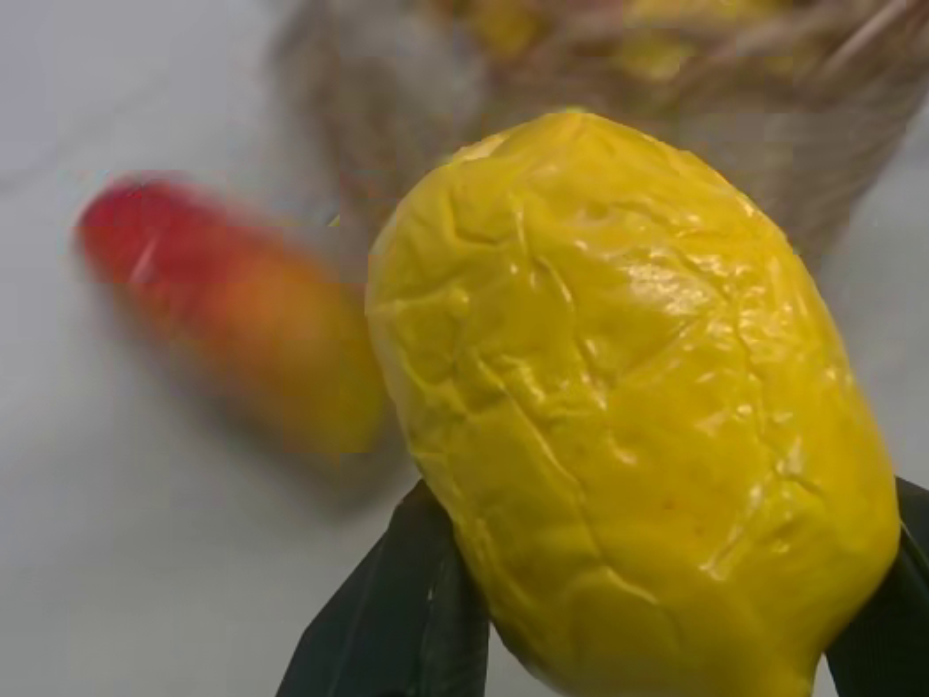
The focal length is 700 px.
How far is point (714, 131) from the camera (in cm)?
14.0
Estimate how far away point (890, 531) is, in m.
0.068
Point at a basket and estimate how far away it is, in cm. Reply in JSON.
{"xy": [797, 101], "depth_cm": 13.5}
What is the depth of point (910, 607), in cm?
6.8
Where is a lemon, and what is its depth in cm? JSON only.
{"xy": [634, 416], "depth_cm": 6.4}
